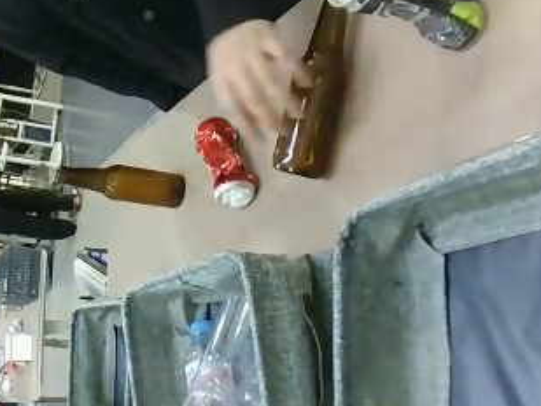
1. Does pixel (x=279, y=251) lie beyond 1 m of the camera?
No.
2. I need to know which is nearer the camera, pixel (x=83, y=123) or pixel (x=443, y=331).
pixel (x=443, y=331)
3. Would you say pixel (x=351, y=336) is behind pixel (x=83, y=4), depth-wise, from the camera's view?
No.
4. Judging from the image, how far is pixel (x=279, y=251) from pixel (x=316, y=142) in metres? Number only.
0.143
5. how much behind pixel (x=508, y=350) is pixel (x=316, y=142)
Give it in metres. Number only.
0.202
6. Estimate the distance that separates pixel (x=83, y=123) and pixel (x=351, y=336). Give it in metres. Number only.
4.491
